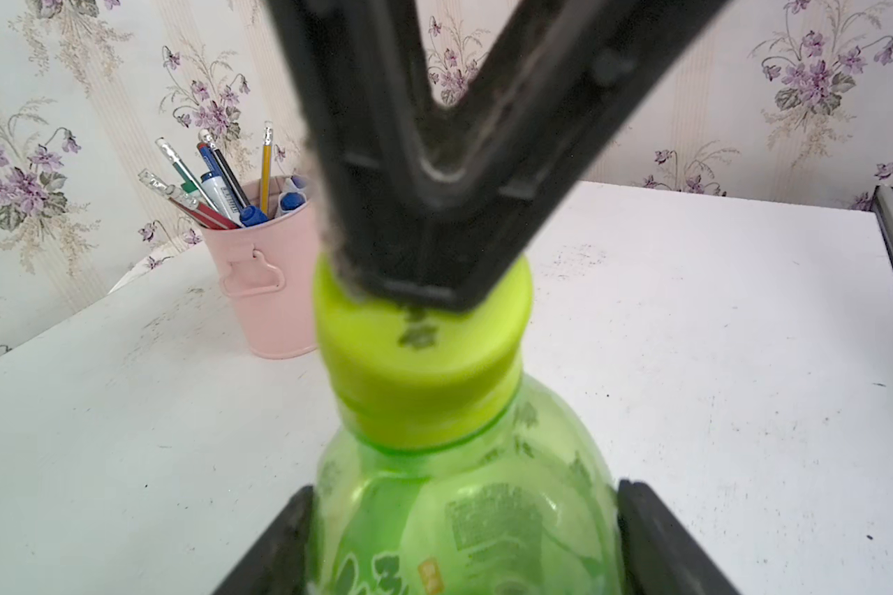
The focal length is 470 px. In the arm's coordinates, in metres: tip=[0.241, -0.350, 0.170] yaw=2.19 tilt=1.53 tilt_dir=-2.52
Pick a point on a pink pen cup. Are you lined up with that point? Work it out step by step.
Pink pen cup: at (272, 291)
Where the gripper would land if it went straight down: (477, 506)
Error right in the image ≈ -0.165 m
Error up in the image ≈ 0.237 m
Image right, in the arm's axes = (cos(yaw), sin(yaw)) = (cos(2.19), sin(2.19)) = (-0.580, 0.814)
Image up, in the arm's axes = (-sin(yaw), cos(yaw)) = (-0.814, -0.580)
Move = error right * image right + error up * image up = -0.165 * (-0.580, 0.814) + 0.237 * (-0.814, -0.580) = (-0.097, -0.272) m
Goal = tip + move = (0.241, -0.350) + (-0.097, -0.272) = (0.144, -0.622) m
Length of the move = sqrt((-0.097)^2 + (-0.272)^2) = 0.289 m
Lined up (within 0.02 m)? 0.289 >= 0.02, so no
